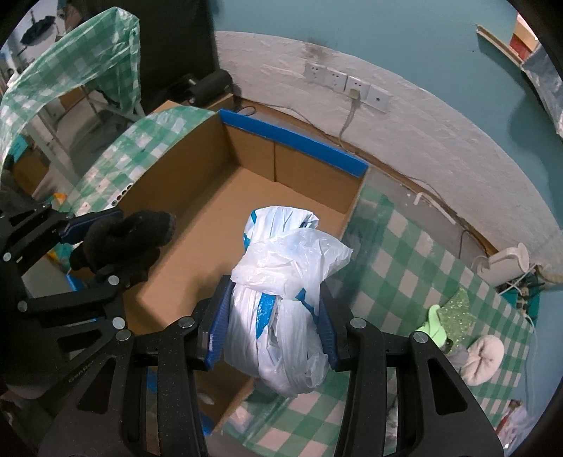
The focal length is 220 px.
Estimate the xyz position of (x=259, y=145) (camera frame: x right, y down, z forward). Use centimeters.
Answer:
(-1.9, -11.8, 29.5)

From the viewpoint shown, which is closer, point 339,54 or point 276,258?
point 276,258

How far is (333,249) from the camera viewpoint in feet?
0.36

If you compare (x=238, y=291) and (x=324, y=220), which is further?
(x=324, y=220)

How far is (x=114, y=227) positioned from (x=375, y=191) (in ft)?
1.12

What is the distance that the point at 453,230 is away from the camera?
2.268 feet

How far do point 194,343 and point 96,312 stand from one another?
0.220 ft

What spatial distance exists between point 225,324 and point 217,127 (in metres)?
0.28

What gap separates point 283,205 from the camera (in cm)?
32.5

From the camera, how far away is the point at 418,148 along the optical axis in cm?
62.9

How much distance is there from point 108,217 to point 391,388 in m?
0.37

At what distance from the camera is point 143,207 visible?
241mm

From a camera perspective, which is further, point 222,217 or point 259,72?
point 259,72

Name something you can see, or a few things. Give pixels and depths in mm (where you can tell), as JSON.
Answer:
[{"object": "cream sock", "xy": [482, 358]}, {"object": "green checked cloth", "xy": [404, 253], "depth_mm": 277}]

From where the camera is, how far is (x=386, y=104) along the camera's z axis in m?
0.59

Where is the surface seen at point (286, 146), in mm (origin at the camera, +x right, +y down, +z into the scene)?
(18, -105, 267)

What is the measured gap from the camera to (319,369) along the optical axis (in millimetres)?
83

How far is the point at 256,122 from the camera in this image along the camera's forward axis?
259 mm
